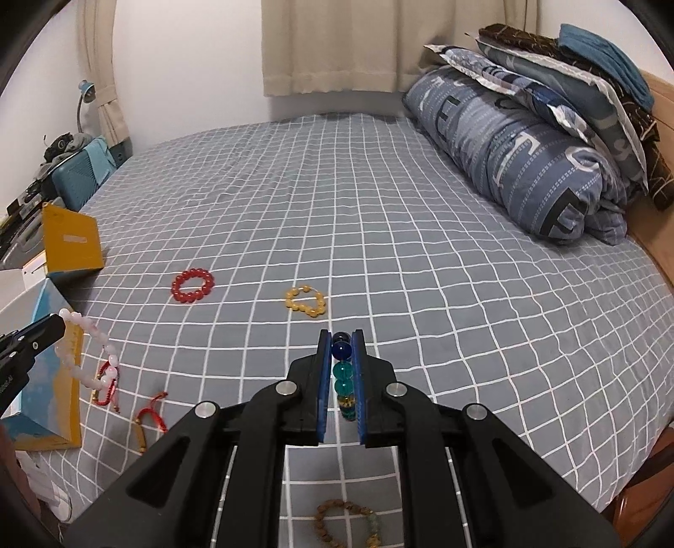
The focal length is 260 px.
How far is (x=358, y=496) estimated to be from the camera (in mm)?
165

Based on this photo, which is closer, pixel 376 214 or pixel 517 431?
pixel 517 431

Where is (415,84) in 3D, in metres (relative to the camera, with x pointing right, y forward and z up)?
(0.290, 0.821, 0.768)

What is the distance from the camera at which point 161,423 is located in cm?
19.7

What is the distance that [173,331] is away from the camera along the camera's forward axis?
0.289 metres

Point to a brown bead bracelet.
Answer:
[348, 523]

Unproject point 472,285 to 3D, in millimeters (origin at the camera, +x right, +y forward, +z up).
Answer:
(183, 337, -16)

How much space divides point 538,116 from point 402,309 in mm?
531

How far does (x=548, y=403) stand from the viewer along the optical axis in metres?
0.200

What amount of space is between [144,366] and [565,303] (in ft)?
1.992

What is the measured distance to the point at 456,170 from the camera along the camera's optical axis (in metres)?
0.699

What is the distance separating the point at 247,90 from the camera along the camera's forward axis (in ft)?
2.869

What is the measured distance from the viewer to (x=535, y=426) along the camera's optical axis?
185mm

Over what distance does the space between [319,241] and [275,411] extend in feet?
1.264

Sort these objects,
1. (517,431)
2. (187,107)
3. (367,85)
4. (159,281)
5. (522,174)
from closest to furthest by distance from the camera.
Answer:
(517,431), (159,281), (522,174), (367,85), (187,107)

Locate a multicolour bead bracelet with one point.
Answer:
(343, 380)

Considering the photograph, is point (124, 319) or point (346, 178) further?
point (346, 178)

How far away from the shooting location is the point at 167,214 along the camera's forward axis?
0.548 meters

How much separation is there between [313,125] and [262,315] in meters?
0.879
